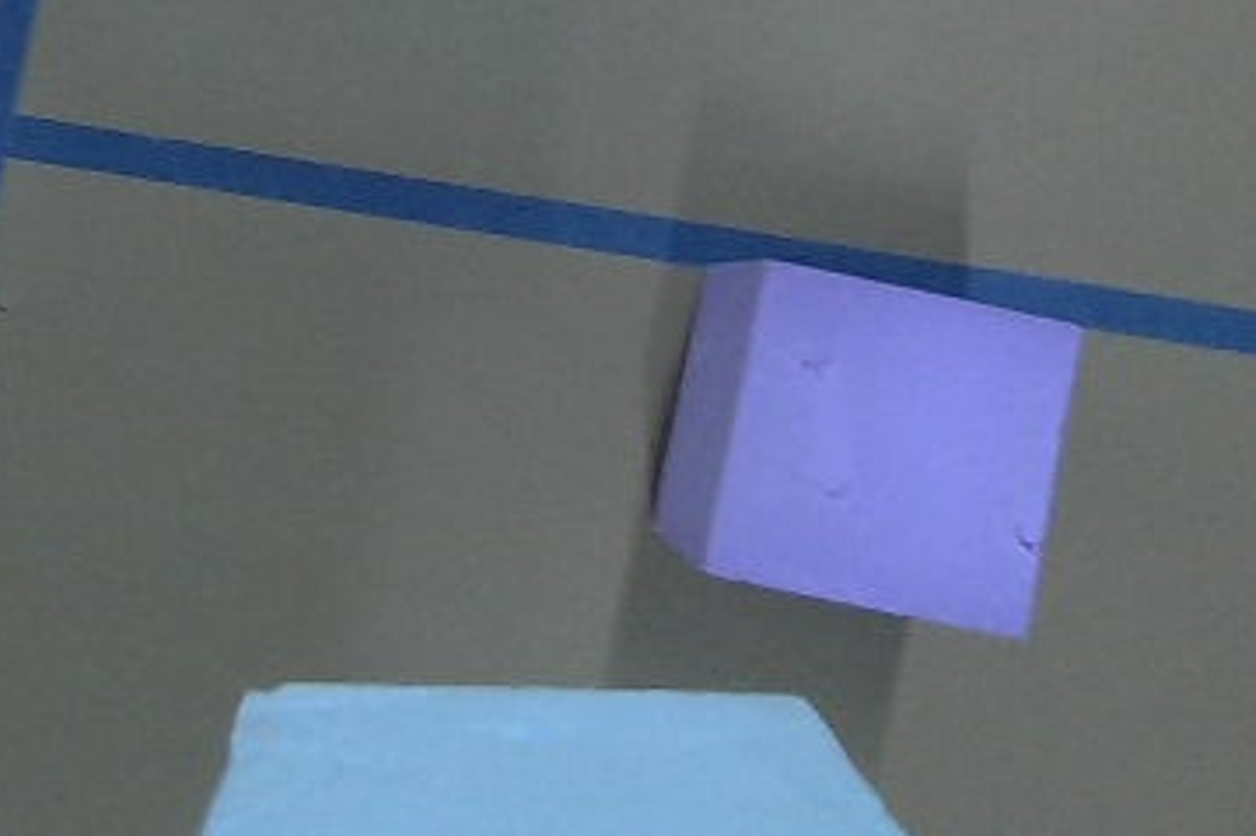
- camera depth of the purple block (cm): 30.2
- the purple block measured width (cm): 7.4
